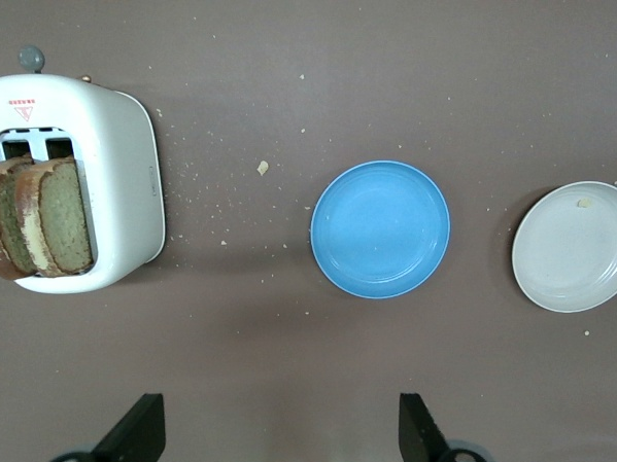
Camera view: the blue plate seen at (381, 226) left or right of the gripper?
right
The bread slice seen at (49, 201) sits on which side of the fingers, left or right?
left
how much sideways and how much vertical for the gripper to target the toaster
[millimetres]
left by 245, up by 174
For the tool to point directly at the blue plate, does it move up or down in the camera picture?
up
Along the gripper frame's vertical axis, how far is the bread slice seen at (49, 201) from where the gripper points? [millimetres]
up by 90
